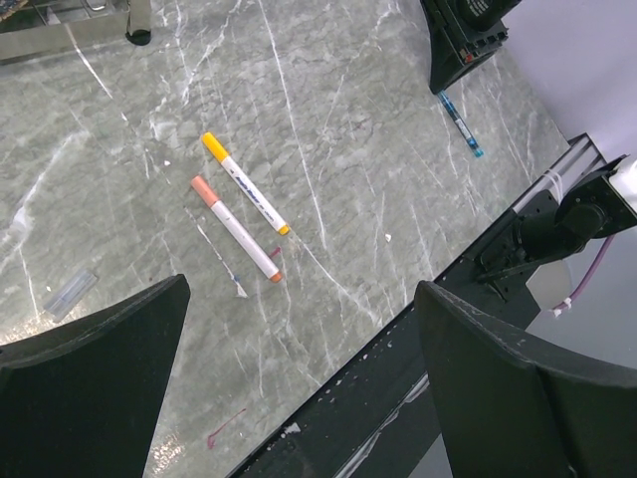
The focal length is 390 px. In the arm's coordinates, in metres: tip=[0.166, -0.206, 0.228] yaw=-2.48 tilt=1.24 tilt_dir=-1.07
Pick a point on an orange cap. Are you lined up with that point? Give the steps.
Orange cap: pixel (197, 183)
Where the gripper would land, going straight down: (205, 333)
Offset right in the picture ≈ -0.023 m
Offset up in the picture ≈ 0.133 m
Picture right, in the arm's axes = (cos(yaw), sin(yaw)) = (cos(-2.48), sin(-2.48)) = (-0.789, -0.614)
Picture up, in the arm's axes = (-sin(yaw), cos(yaw)) = (0.614, -0.789)
Move = offset right × picture right + offset up × picture up = -0.023 × (-0.789, -0.614) + 0.133 × (0.614, -0.789) = (0.100, -0.091) m
Target = tip + move = (0.166, -0.206) + (0.100, -0.091) = (0.266, -0.297) m
Length of the move = √(0.100² + (-0.091)²) = 0.135 m
Lined up (within 0.02 m)? 0.135 ≥ 0.02, so no
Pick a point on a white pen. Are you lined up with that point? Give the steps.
White pen: pixel (213, 144)
Where the gripper would land, going straight down: (205, 333)
Offset right in the picture ≈ -0.013 m (measured parallel to the ground, though from here the point appears right of the landing spot)
Offset up in the picture ≈ 0.176 m
Picture right, in the arm's axes = (cos(yaw), sin(yaw)) = (cos(-2.48), sin(-2.48)) = (-0.789, -0.614)
Picture up, in the arm's axes = (-sin(yaw), cos(yaw)) = (0.614, -0.789)
Move = offset right × picture right + offset up × picture up = -0.013 × (-0.789, -0.614) + 0.176 × (0.614, -0.789) = (0.118, -0.131) m
Target = tip + move = (0.166, -0.206) + (0.118, -0.131) = (0.284, -0.337) m
Length of the move = √(0.118² + (-0.131)²) = 0.176 m
Lined up (within 0.02 m)? 0.176 ≥ 0.02, so no
